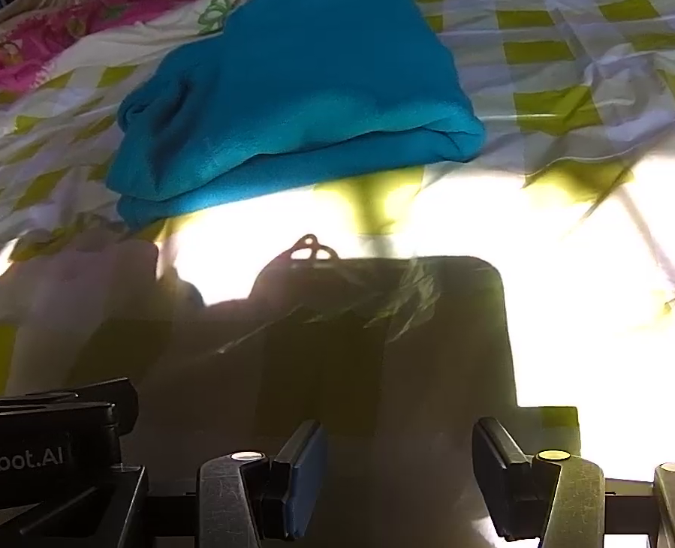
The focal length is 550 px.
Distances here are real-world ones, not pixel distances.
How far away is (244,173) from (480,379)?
0.18 meters

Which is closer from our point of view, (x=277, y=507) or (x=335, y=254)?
(x=277, y=507)

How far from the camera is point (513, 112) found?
0.34 m

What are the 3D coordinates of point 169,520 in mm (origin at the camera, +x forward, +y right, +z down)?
(85, -29, 41)

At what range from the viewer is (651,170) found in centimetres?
23.3

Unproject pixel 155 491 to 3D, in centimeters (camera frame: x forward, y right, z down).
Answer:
(8.7, -3.2, 3.6)

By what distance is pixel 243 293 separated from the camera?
255 millimetres

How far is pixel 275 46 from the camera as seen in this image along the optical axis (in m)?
0.38

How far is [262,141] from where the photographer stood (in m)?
0.29

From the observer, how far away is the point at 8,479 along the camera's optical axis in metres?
0.10

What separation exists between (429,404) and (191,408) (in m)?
0.10

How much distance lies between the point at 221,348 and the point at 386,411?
0.266ft

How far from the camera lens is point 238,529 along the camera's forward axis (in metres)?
0.07

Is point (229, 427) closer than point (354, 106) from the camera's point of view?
Yes

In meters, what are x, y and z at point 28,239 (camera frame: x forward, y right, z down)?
(0.368, -0.229, -0.027)

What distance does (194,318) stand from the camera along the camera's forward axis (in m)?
0.25

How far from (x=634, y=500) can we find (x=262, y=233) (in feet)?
0.75

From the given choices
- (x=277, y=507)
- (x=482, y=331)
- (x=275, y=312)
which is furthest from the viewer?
(x=275, y=312)

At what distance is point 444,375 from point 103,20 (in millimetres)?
1178

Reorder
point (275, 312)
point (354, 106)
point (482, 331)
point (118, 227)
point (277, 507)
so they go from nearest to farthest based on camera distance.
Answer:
1. point (277, 507)
2. point (482, 331)
3. point (275, 312)
4. point (354, 106)
5. point (118, 227)

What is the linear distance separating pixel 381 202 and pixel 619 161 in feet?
0.42

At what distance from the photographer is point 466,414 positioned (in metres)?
0.18
